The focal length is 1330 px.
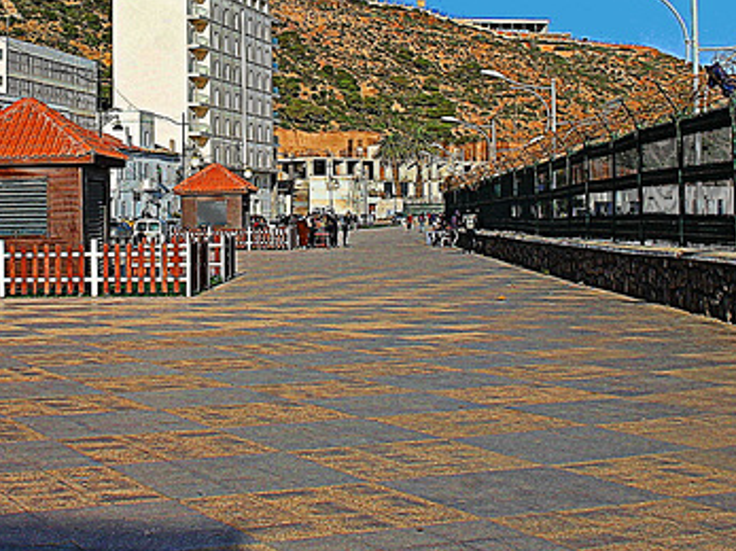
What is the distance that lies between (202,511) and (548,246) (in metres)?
25.3

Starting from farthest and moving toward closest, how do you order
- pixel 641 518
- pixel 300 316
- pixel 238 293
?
pixel 238 293
pixel 300 316
pixel 641 518

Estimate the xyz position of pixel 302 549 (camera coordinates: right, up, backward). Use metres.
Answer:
(-0.29, -1.20, -5.86)

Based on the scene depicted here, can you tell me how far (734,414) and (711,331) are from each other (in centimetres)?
646

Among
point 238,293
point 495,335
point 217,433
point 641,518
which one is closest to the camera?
point 641,518

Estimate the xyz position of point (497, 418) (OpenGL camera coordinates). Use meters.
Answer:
(0.89, -1.00, -9.53)

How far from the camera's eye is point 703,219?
18.4m

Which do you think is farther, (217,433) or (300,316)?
(300,316)

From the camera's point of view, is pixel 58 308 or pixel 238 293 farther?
pixel 238 293

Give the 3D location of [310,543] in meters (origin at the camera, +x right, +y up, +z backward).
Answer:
(-0.26, -1.19, -5.98)

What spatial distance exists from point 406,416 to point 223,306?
11.6 m

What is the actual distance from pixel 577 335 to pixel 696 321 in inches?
98.8

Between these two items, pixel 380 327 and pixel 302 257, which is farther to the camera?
pixel 302 257

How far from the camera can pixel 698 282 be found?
18656 mm

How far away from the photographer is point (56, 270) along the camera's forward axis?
73.6ft

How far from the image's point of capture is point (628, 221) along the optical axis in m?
23.1

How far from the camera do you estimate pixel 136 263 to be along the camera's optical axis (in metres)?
23.1

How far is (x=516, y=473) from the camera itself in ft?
24.9

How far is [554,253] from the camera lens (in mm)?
30636

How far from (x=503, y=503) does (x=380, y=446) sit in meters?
1.70

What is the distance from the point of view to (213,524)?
20.5 feet

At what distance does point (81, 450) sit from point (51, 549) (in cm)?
236

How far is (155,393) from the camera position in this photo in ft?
34.6
